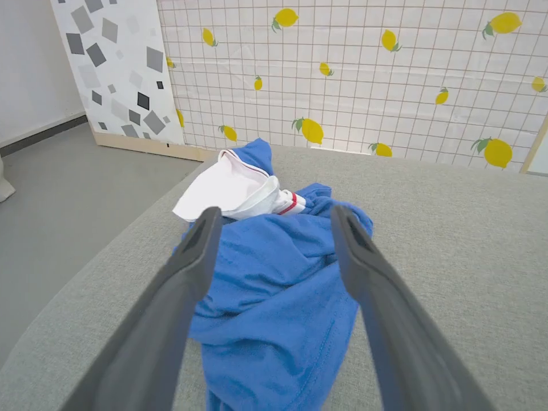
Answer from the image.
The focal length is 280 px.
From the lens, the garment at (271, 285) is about 22.4 cm away.
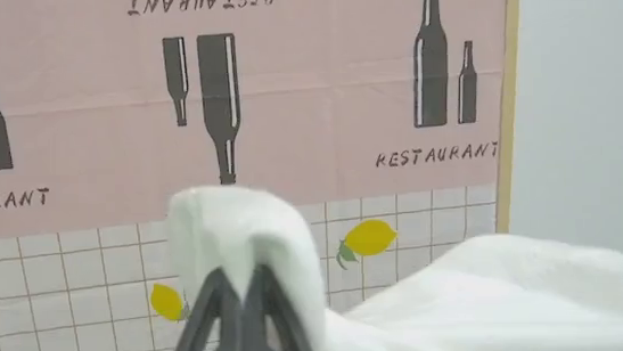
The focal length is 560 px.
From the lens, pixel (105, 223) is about 62.1 cm away.
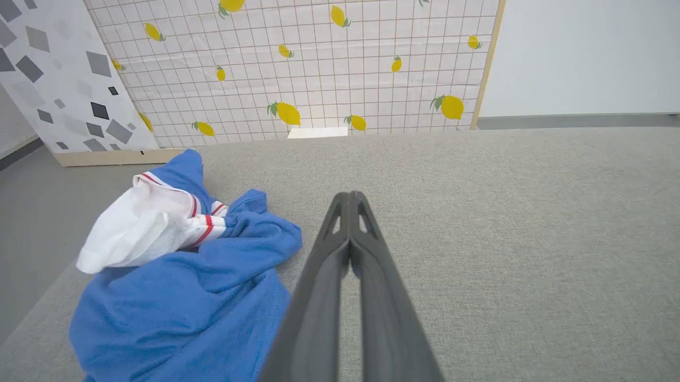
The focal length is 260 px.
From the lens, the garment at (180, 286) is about 18.8 cm away.
